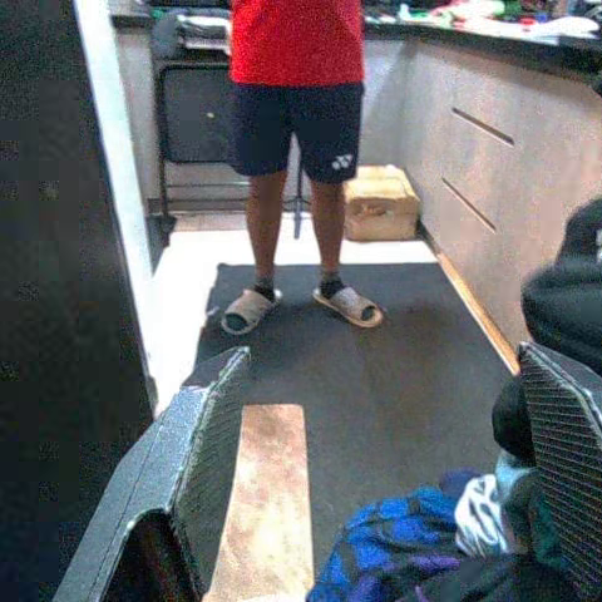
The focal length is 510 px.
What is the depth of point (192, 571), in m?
0.074
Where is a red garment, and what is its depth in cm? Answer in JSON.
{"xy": [290, 43], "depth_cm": 108.1}
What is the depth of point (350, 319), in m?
1.417
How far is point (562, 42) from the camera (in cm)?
101.8
